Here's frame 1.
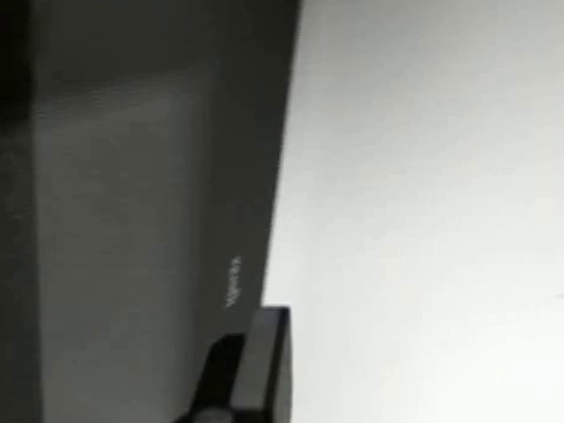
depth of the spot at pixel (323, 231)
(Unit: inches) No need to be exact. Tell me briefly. The depth is 16 inches.
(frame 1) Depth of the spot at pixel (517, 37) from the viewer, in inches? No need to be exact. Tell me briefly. 13 inches.
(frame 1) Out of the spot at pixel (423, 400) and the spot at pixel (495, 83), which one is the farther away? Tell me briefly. The spot at pixel (423, 400) is further.
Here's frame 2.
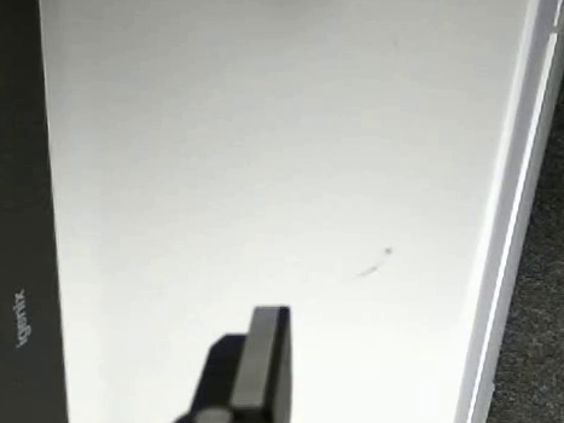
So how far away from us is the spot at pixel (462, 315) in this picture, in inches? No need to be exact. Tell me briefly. 13 inches.
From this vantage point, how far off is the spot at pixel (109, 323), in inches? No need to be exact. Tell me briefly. About 16 inches from the camera.
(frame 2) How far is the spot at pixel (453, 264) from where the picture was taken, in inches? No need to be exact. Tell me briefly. The depth is 13 inches.
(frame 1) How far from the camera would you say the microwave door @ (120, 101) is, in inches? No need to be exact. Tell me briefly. 12 inches from the camera.
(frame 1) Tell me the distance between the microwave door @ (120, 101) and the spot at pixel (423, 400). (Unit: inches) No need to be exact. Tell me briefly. Just about 8 inches.
